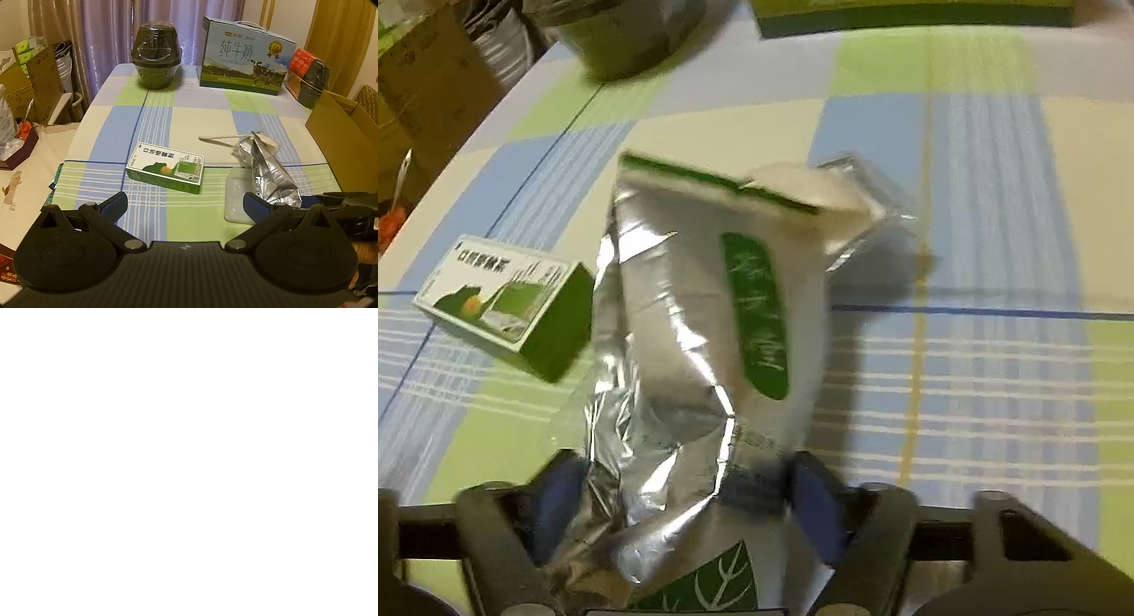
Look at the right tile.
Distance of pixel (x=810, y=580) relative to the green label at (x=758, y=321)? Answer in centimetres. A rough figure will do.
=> 8
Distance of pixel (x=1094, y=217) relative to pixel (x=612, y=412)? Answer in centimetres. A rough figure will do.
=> 24
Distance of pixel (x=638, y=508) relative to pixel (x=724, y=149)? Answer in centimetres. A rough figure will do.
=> 26
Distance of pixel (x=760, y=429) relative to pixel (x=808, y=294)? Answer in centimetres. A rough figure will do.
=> 5
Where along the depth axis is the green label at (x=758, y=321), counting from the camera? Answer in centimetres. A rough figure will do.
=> 14
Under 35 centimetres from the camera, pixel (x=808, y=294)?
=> yes
